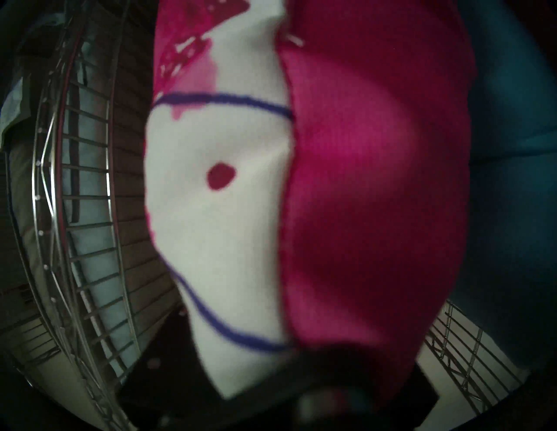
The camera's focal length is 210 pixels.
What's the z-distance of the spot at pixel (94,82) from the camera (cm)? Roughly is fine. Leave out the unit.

13

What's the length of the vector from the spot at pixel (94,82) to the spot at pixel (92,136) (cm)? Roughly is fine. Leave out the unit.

4

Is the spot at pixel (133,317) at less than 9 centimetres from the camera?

Nope

